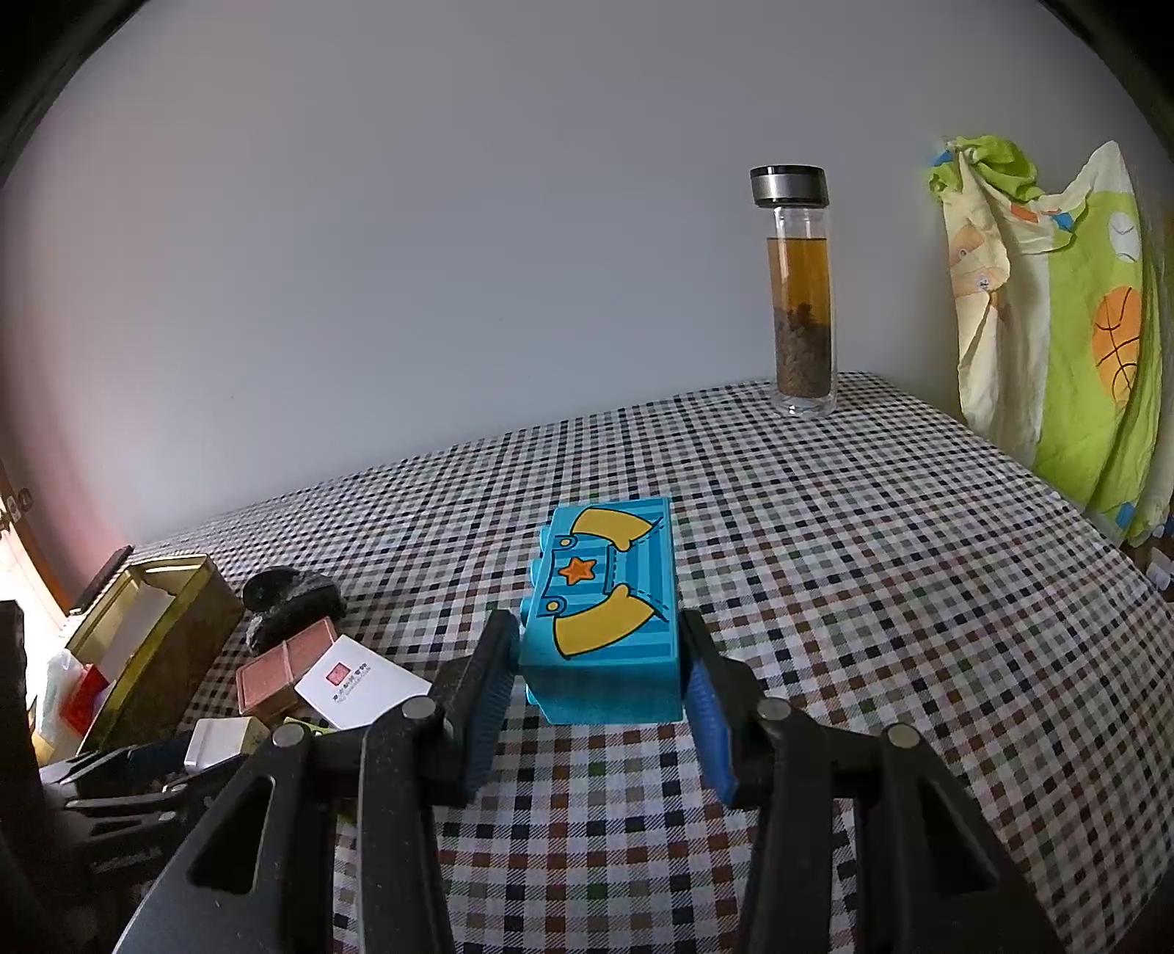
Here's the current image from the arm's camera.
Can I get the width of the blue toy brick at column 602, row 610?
Probably around 3.8 centimeters.

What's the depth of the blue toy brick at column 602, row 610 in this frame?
10.7 centimeters, roughly.

